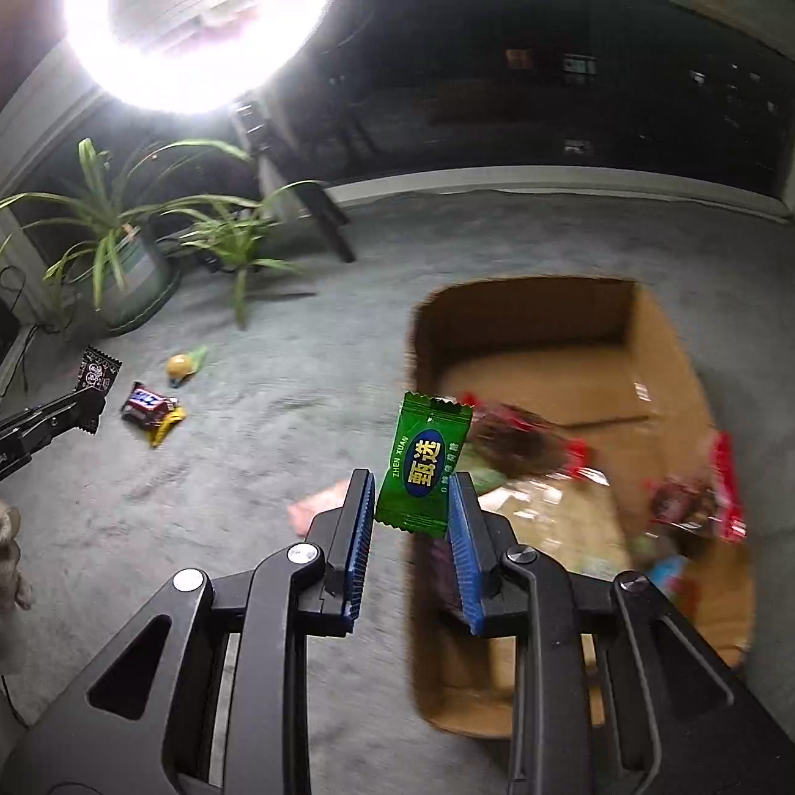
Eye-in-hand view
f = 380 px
**Question:** How long is the green candy packet near (427, 464) in reality in mm? Digits only.
**Answer:** 48

**Question:** I'd like the distance from the camera to the open cardboard box near (533, 318). In mm, please. Digits only.
**Answer:** 266

**Question:** Please tell me the depth of the green candy packet near (427, 464) as seen from the camera. In mm, please. Digits only.
**Answer:** 124

